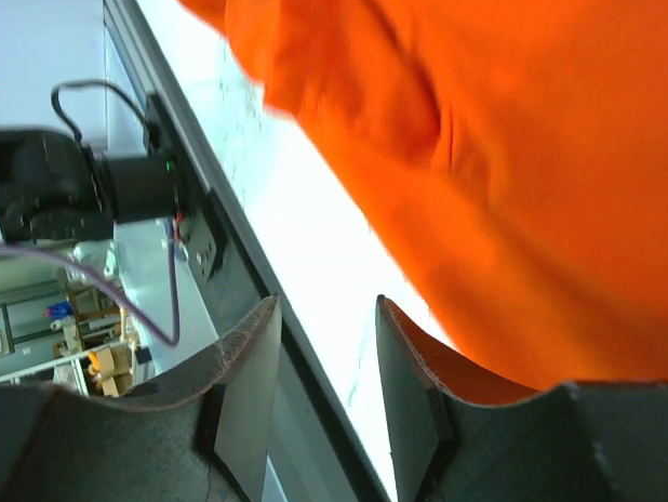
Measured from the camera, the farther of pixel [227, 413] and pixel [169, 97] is pixel [169, 97].
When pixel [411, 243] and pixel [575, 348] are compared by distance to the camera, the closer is pixel [575, 348].
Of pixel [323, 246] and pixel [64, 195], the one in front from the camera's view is pixel [323, 246].
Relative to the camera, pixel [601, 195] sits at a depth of 4.5 in.
